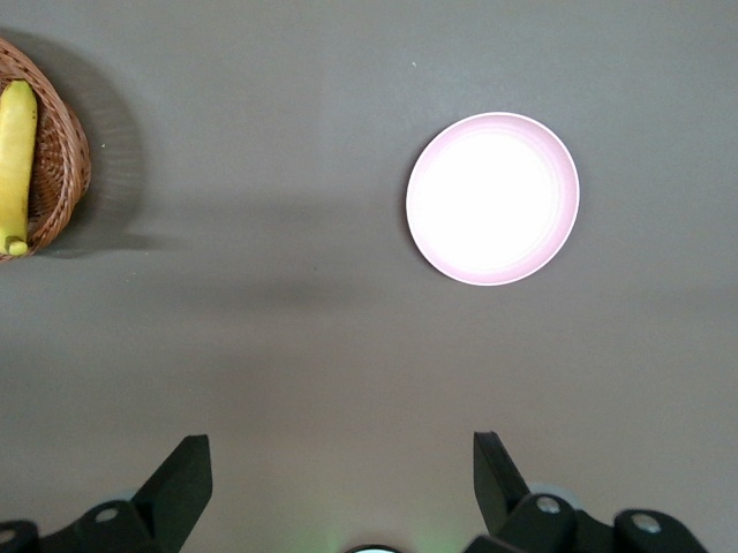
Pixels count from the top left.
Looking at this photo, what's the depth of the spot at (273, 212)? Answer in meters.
The spot at (273, 212) sits 0.542 meters from the camera.
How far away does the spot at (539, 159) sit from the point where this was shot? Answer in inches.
In camera coordinates, the spot at (539, 159) has a depth of 20.1 inches.
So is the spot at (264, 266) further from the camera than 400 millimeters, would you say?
Yes
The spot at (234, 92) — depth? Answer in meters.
The spot at (234, 92) is at a depth of 0.506 meters.
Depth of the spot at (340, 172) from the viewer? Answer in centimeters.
Seen from the camera, the spot at (340, 172) lies at a depth of 52.8 centimeters.
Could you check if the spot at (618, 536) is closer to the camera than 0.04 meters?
No
